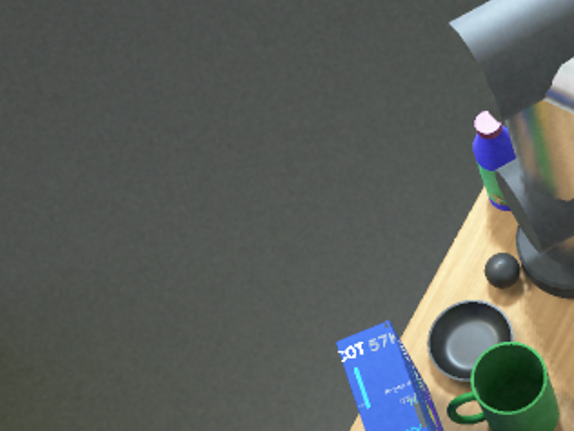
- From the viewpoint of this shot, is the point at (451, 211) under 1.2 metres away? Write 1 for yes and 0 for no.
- 0
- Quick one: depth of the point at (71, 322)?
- 2.47 metres.
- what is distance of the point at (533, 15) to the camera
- 1.08 metres.
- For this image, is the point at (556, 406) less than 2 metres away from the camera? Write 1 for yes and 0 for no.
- 1
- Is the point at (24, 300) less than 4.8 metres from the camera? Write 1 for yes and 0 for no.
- 1
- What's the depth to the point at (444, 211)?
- 2.34 metres.
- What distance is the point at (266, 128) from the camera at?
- 2.56 metres.
